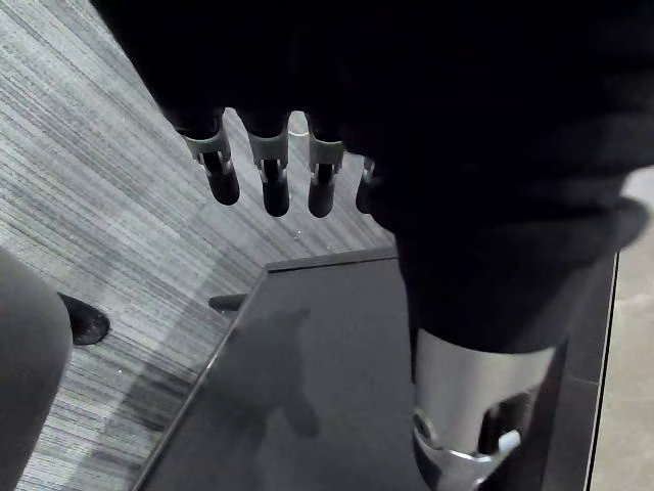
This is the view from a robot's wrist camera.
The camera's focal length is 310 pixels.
How far back from the lens is point (178, 152)?
1. 85.9 cm
2. 173.3 cm
3. 122.0 cm
4. 60.5 cm
=> 4
How far back from the lens is point (468, 375)?
1. 6.5 cm
2. 4.3 cm
=> 1
How far back from the lens is point (612, 310)?
1. 3.5 cm
2. 7.3 cm
3. 15.2 cm
=> 3
How far back from the lens is point (83, 444)?
1. 24.9 cm
2. 35.5 cm
3. 50.7 cm
=> 3
